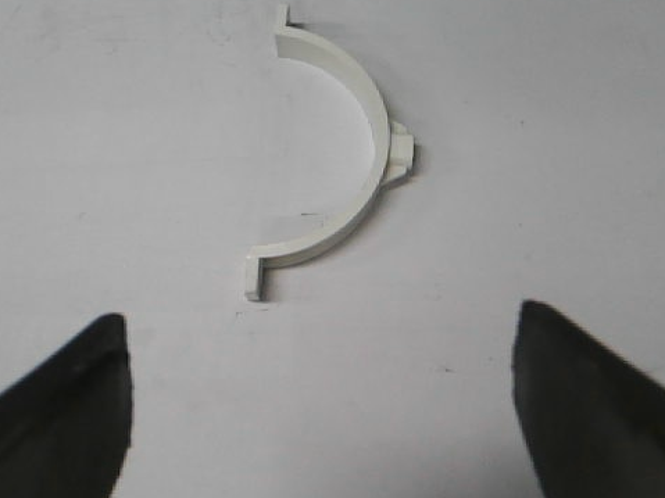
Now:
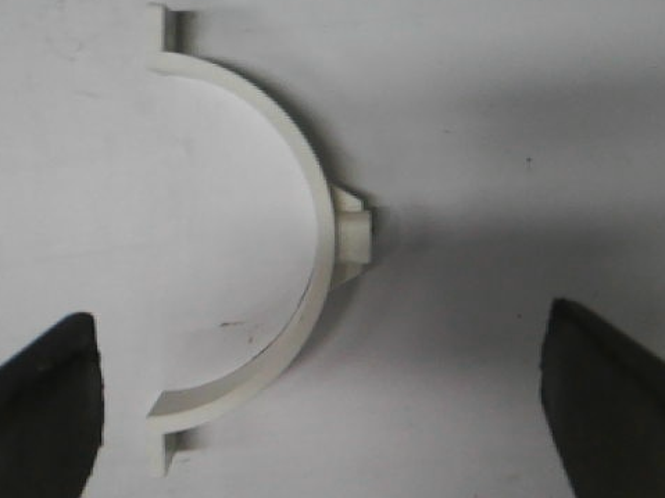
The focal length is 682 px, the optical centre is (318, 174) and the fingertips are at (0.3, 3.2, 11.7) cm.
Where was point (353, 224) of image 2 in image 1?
[402, 138]
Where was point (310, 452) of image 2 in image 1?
[358, 312]
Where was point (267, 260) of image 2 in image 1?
[337, 173]
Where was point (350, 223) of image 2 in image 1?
[400, 138]
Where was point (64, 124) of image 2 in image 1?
[210, 80]
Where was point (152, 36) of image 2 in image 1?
[279, 19]
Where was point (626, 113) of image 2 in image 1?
[588, 99]
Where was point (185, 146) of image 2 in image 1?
[287, 98]
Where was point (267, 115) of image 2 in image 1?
[346, 81]
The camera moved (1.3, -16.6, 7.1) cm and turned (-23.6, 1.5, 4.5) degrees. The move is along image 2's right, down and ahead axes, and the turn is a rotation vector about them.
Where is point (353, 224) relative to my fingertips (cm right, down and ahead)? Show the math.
Same point in image 1: (402, 138)
Lens distortion: small
Without the rotation = (402, 138) rotated by (23.6, -1.5, -4.5) degrees = (377, -174)
Disparity in y = -174 - 224 = -398 px
Pixels from centre = -174 - 174 = -348 px
Depth = (focal length * move down - pixels from centre * move ahead) / disparity = (682 * (-16.6) - (-348) * 7.1) / (-398) = (-11321.2 - (-2470.8)) / (-398) = -8850.4 / (-398) = 22.2 cm
Right of the camera = (x - centre x) * depth / focal length = (353 - 318) * 22.2 / 682 = 1.1 cm
Down from the camera = (y - centre y) * depth / focal length = (224 - 174) * 22.2 / 682 = 1.6 cm
From the fingertips = (right, down, depth) - fingertips = (1.1, 1.6, 22.2) - (0.3, 3.2, 11.7) = (0.8, -1.6, 10.5) cm
Between the fingers? no
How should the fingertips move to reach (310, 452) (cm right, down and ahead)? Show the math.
Same point in image 1: (358, 312)
Lens distortion: small
Without the rotation = (358, 312) rotated by (23.6, -1.5, -4.5) degrees = (339, 24)
Disparity in y = 24 - 452 = -428 px
Pixels from centre = 24 - 174 = -150 px
Depth = (focal length * move down - pixels from centre * move ahead) / disparity = (682 * (-16.6) - (-150) * 7.1) / (-428) = (-11321.2 - (-1065)) / (-428) = -10256.2 / (-428) = 24.0 cm
Right of the camera = (x - centre x) * depth / focal length = (310 - 318) * 24.0 / 682 = -0.3 cm
Down from the camera = (y - centre y) * depth / focal length = (452 - 174) * 24.0 / 682 = 9.8 cm
From the fingertips = (right, down, depth) - fingertips = (-0.3, 9.8, 24.0) - (0.3, 3.2, 11.7) = (-0.6, 6.6, 12.3) cm
Between the fingers? no
